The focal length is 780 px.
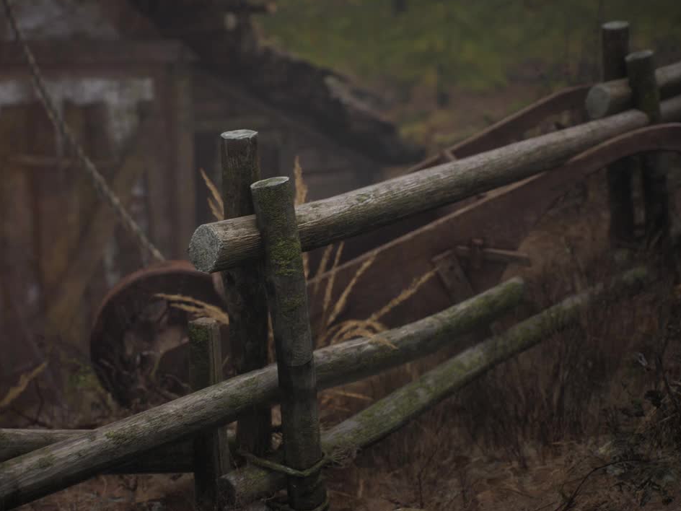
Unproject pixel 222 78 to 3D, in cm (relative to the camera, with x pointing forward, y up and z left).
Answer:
(866, 198, 132)

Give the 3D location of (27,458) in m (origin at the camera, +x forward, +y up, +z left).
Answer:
(2.38, -0.63, 0.97)

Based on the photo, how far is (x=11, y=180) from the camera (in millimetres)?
7019

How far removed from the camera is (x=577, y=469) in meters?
3.30

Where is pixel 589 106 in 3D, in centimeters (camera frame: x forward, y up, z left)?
(475, 90, -150)

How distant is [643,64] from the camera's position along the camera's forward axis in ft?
15.6

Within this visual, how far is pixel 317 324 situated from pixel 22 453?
169cm

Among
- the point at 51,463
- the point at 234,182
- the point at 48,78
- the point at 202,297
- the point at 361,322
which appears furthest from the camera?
the point at 48,78

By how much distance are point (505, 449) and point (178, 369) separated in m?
1.70

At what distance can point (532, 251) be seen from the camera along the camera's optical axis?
18.5 ft

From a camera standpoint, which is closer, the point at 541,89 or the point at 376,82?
the point at 541,89

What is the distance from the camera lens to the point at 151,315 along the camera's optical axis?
4345 millimetres

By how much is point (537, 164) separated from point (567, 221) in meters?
2.09

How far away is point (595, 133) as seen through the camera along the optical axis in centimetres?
444

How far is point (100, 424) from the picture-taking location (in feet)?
13.0

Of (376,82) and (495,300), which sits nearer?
(495,300)

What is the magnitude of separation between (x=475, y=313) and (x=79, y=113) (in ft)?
16.8

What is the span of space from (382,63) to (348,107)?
447 cm

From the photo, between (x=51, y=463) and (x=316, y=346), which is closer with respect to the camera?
(x=51, y=463)

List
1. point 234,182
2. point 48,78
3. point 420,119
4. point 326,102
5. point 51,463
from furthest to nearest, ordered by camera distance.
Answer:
1. point 420,119
2. point 326,102
3. point 48,78
4. point 234,182
5. point 51,463

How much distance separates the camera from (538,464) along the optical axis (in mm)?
3442

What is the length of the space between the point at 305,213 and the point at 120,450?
1059mm

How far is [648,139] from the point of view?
456 cm
